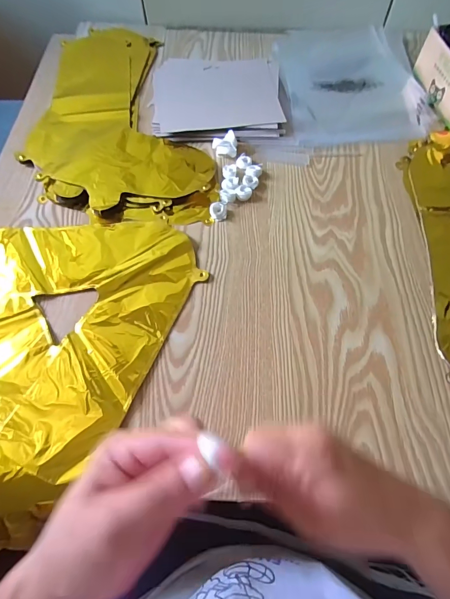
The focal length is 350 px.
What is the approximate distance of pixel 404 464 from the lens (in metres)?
0.327

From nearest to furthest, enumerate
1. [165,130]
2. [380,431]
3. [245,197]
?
[380,431] < [245,197] < [165,130]

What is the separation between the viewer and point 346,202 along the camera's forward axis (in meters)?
0.486

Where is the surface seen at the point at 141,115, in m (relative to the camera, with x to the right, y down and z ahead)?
(-0.139, -0.306, 0.582)

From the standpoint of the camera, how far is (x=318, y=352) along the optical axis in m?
0.381

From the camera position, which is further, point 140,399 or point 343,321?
point 343,321

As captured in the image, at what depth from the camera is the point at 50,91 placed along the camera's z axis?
1.946ft

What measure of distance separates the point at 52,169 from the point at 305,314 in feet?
1.336

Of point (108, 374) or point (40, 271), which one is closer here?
point (108, 374)

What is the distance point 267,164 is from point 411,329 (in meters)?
0.306

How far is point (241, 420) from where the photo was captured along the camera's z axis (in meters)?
0.348

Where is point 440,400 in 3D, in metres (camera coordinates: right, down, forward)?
(0.218, 0.103, 0.355)

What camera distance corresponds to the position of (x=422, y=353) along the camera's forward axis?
38.0cm

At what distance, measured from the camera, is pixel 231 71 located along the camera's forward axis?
2.009 feet

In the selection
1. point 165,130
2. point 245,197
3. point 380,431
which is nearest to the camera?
point 380,431

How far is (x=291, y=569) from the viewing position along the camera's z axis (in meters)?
0.347

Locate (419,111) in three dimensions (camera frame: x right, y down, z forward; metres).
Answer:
(0.317, -0.307, 0.570)

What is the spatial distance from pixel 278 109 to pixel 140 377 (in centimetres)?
47.4

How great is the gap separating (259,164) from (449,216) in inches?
10.50

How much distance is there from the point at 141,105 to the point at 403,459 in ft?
2.060

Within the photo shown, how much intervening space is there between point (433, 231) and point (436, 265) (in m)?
0.053

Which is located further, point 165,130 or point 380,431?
point 165,130

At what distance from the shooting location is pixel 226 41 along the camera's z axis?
68.4 centimetres
